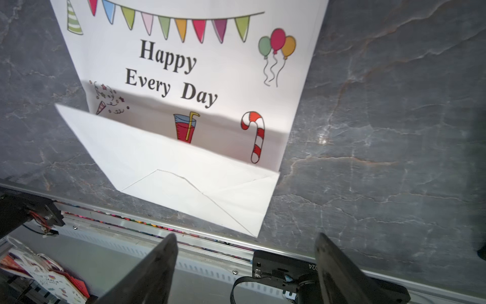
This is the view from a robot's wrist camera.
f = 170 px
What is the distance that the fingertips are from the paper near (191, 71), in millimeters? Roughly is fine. approx. 126 millimetres
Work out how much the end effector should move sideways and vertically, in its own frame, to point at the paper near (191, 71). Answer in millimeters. 45 millimetres left and 78 millimetres up
